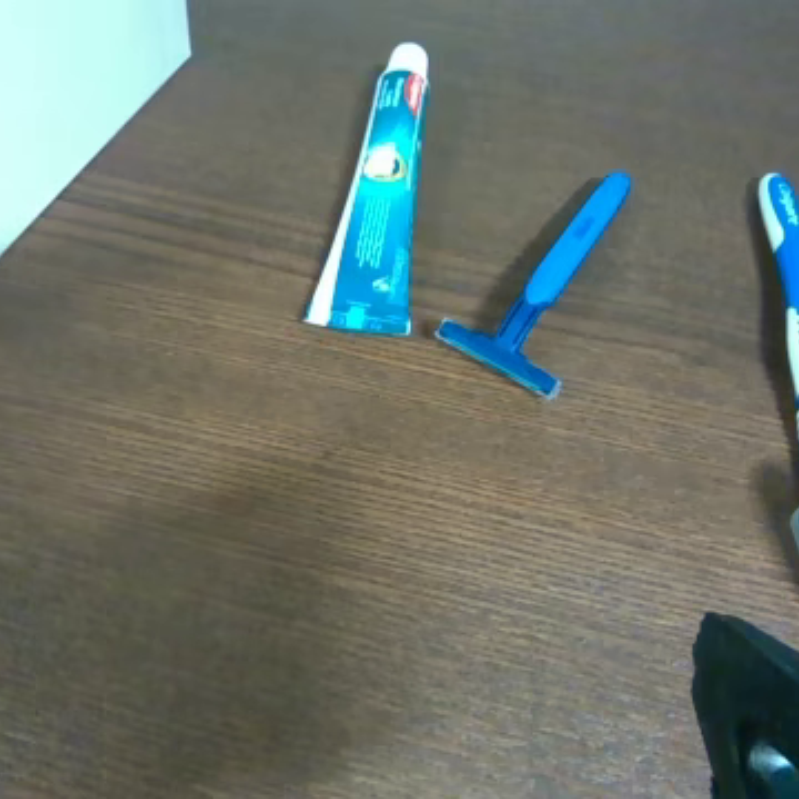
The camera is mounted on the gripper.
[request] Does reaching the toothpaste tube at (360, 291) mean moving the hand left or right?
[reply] right
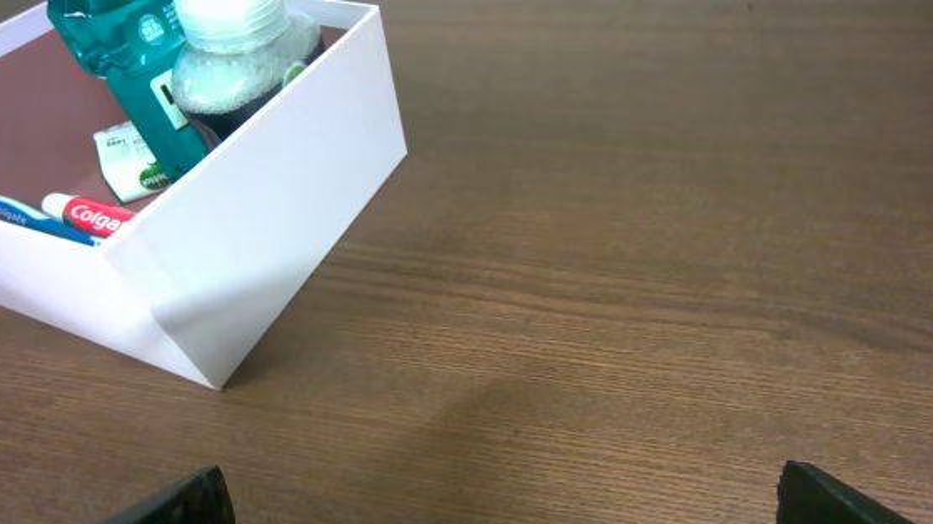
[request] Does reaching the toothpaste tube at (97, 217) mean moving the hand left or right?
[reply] left
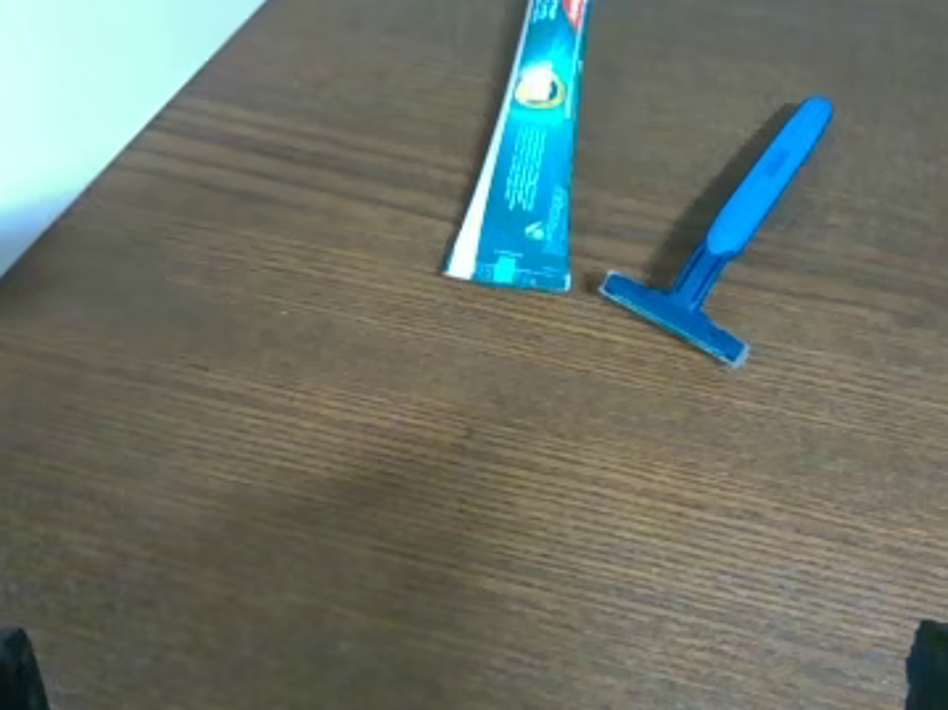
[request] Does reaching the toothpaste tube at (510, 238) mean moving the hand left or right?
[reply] right
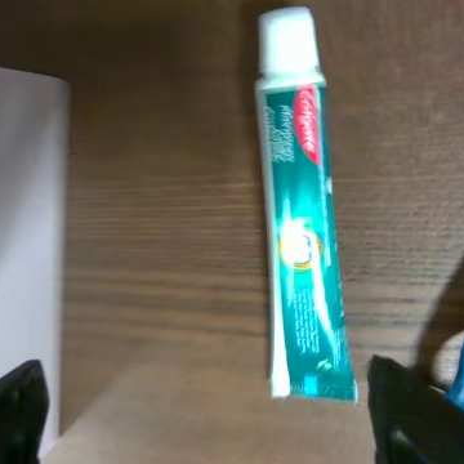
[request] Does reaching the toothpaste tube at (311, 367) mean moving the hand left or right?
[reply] right
